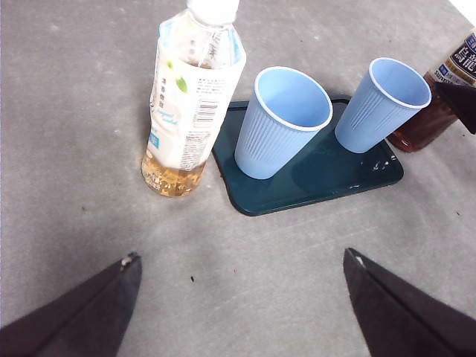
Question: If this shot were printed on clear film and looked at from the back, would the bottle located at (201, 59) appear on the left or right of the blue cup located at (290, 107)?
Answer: right

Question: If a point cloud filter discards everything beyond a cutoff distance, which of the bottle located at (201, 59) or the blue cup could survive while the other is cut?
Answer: the bottle

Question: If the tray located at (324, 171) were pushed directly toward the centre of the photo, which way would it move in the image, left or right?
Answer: left

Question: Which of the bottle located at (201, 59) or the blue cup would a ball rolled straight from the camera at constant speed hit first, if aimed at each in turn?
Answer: the bottle

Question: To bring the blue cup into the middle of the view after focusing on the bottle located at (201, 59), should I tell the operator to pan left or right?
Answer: right

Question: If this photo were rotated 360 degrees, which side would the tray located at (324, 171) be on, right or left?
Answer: right

